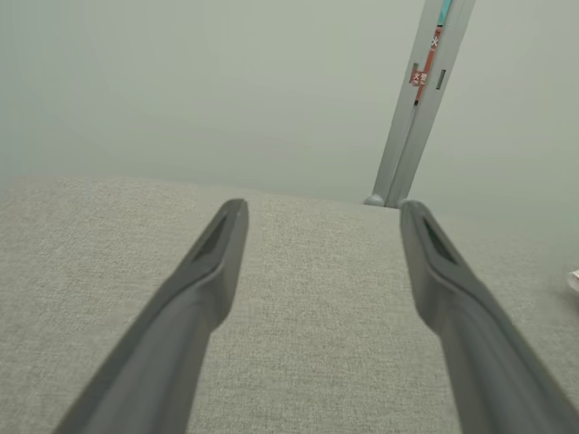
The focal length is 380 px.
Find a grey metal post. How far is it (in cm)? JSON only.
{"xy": [410, 136], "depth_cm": 72.0}
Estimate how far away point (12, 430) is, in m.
0.18
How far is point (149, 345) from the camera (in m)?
0.07
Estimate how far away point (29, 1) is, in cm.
59.2
